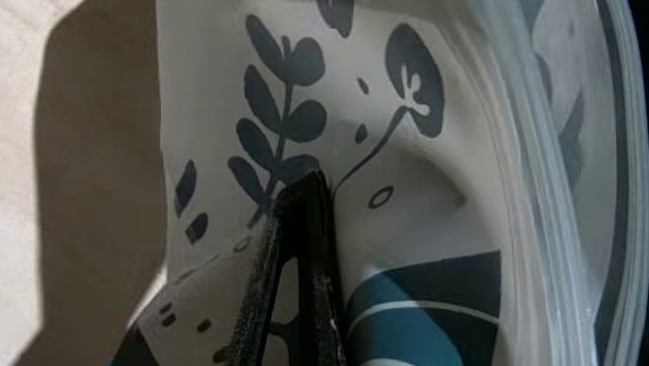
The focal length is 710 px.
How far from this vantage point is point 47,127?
0.230 meters

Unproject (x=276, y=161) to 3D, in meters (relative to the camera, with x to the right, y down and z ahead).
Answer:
(-0.009, -0.004, 0.138)

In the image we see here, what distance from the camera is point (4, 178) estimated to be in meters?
0.215

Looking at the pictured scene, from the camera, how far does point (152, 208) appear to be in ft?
0.804

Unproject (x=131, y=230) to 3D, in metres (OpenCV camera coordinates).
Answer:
(-0.065, 0.016, 0.237)

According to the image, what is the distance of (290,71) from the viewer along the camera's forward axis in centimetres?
13.3

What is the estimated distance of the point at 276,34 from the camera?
0.136 metres

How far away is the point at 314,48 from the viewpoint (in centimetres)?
12.8

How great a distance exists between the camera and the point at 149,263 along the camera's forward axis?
9.32 inches

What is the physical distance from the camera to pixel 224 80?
14.9cm

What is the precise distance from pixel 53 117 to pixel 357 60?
14.7 centimetres

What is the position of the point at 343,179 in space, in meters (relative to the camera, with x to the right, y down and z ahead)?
(0.003, -0.001, 0.119)

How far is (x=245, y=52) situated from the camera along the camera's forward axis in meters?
0.143

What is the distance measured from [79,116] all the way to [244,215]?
11.7 centimetres

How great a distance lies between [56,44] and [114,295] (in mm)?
88
